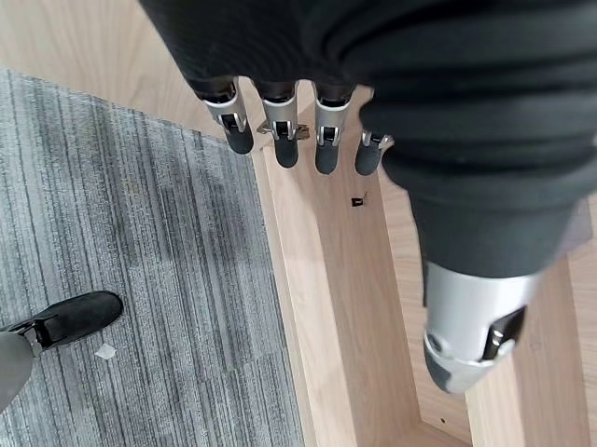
[request] Depth estimate for the point at [357, 182], please. Tell me briefly.
[reply] About 75.2 centimetres from the camera.
[request] Work out how far the point at [487, 236] is from the point at [357, 182]. Answer in a sentence.
[reply] It's about 71.0 centimetres.
[request] How far is the point at [487, 236] from me, looking through this camera? Tell me briefly.
[reply] Roughly 6.3 centimetres from the viewpoint.
